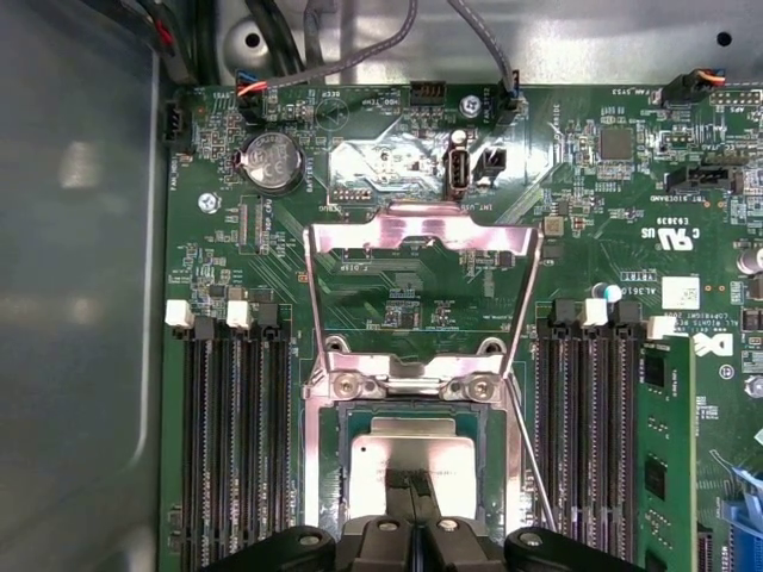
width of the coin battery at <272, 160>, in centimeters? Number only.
2.3
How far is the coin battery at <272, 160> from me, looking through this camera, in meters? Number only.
0.165
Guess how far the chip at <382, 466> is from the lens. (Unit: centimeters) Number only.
15.8
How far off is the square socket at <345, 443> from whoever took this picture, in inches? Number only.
6.4
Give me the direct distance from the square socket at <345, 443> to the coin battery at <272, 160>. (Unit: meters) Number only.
0.102
